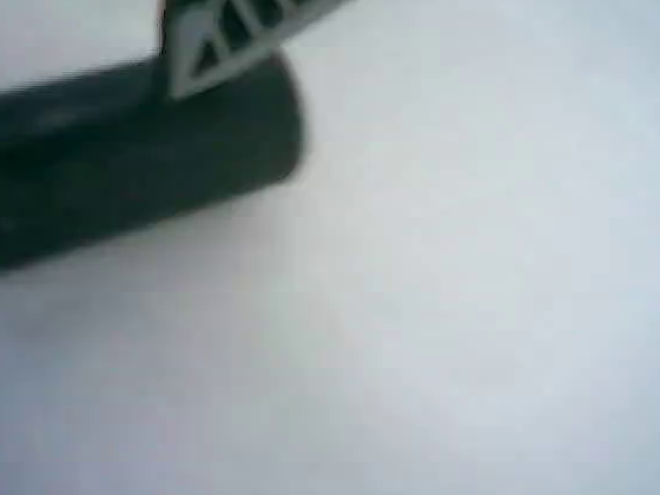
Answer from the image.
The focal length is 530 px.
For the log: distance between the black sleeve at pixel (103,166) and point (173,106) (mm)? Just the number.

19

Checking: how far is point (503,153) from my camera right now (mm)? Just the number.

150

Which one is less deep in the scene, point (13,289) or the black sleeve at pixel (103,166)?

black sleeve at pixel (103,166)

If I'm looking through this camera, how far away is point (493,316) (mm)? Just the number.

172

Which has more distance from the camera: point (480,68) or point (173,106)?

point (480,68)

